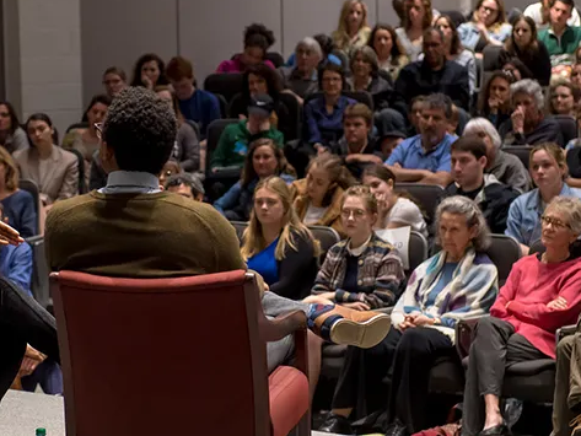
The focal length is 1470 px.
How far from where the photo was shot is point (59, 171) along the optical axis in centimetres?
894

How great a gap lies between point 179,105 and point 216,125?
1.01 m

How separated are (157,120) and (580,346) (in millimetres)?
2309

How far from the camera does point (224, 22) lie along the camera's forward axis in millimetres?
12578

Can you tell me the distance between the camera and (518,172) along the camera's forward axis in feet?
24.4

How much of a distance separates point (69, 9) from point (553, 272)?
20.6 ft

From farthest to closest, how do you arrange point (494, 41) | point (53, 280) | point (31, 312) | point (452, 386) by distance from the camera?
1. point (494, 41)
2. point (452, 386)
3. point (31, 312)
4. point (53, 280)

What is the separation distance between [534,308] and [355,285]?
0.83m

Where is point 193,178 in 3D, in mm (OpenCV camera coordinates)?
(-489, -198, 7382)

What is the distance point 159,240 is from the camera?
137 inches

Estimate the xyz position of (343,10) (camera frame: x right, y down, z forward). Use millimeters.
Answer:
(412, -1624, 11516)

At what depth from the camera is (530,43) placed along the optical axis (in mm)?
10498

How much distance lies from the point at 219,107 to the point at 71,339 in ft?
23.2

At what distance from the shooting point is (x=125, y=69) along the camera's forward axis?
38.7 feet

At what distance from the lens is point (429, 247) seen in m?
6.73

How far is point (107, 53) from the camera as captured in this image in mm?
11712

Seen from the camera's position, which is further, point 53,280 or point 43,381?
point 43,381

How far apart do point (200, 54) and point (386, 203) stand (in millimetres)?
5888

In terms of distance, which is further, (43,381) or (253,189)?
(253,189)

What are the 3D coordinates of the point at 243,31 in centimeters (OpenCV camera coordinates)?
(-40, -159, 1250)

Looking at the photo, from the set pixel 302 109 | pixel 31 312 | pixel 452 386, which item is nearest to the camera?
pixel 31 312

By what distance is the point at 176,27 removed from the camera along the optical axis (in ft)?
40.2
